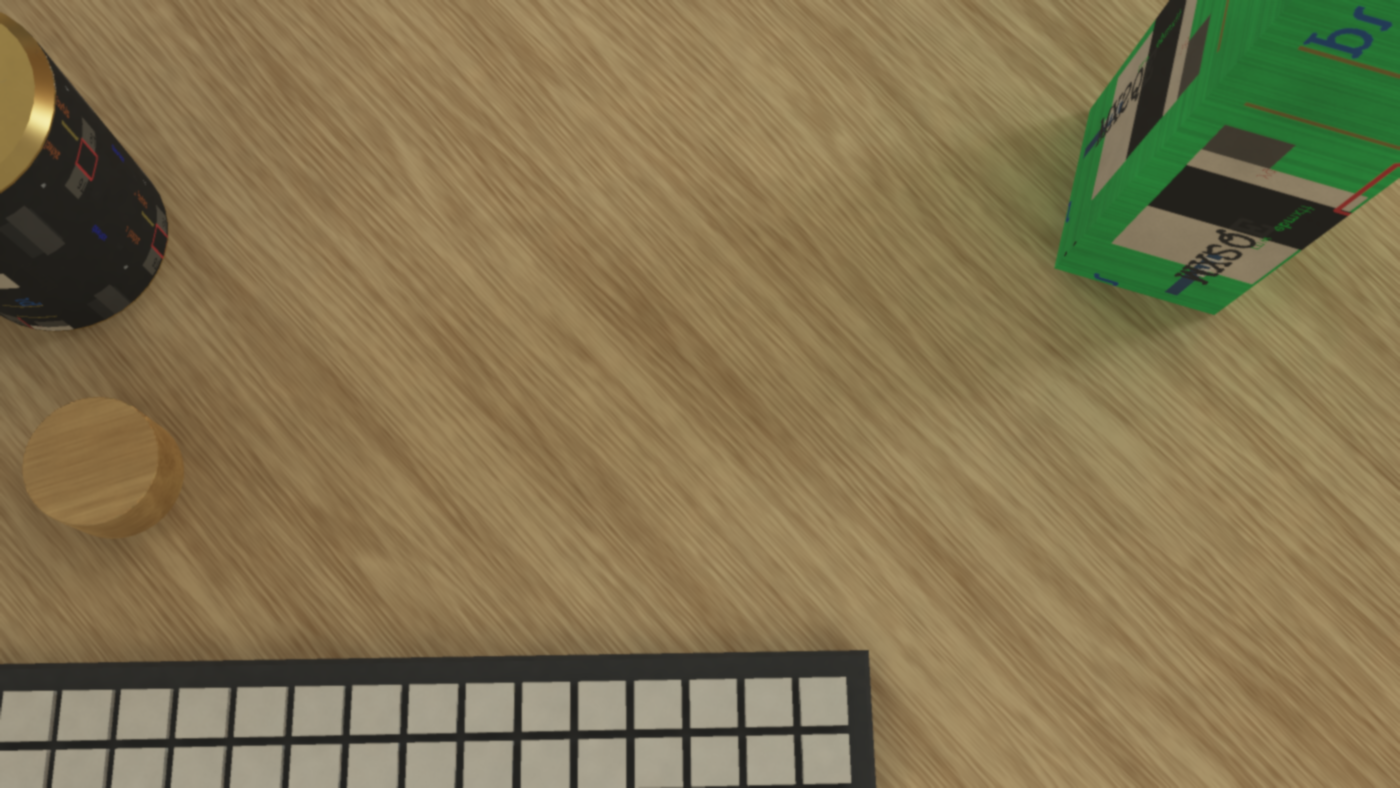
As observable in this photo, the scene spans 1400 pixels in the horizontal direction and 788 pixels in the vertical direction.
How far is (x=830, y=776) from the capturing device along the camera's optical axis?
0.432 metres

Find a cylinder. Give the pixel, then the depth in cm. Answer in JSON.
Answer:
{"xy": [103, 468], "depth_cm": 43.6}

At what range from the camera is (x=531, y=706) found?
433 millimetres

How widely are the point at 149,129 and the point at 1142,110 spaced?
37.3cm

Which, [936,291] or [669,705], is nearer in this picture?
[669,705]

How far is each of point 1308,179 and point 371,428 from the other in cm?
33.0

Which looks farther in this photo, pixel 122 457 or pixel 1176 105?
pixel 122 457

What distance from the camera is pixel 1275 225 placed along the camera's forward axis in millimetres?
429

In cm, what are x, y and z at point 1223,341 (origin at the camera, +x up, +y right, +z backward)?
(2.1, 20.6, -50.3)

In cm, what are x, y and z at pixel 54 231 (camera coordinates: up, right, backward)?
(5.2, -20.7, -41.0)

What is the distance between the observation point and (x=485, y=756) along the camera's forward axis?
0.427 metres

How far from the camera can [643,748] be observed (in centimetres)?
43.1

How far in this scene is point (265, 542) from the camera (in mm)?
459

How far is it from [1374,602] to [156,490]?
44.4 centimetres

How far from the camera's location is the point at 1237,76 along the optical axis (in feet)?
1.185

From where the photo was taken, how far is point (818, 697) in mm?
439

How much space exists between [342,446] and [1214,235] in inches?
12.65
